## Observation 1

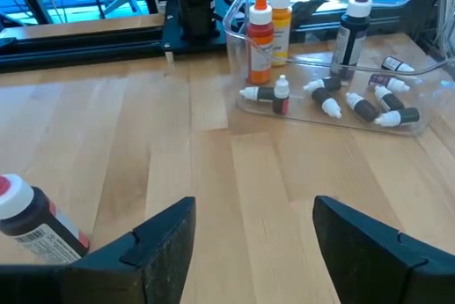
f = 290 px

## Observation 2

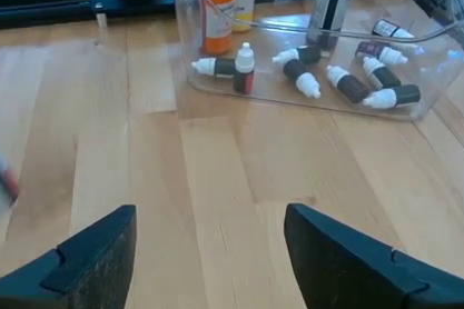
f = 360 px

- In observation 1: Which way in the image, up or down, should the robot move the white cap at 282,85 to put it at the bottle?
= down
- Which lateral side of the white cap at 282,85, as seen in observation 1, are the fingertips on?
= left
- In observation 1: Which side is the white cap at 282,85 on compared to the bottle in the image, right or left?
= right
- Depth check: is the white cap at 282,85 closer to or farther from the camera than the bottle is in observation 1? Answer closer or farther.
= farther
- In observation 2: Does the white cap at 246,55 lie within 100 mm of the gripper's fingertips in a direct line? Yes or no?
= No
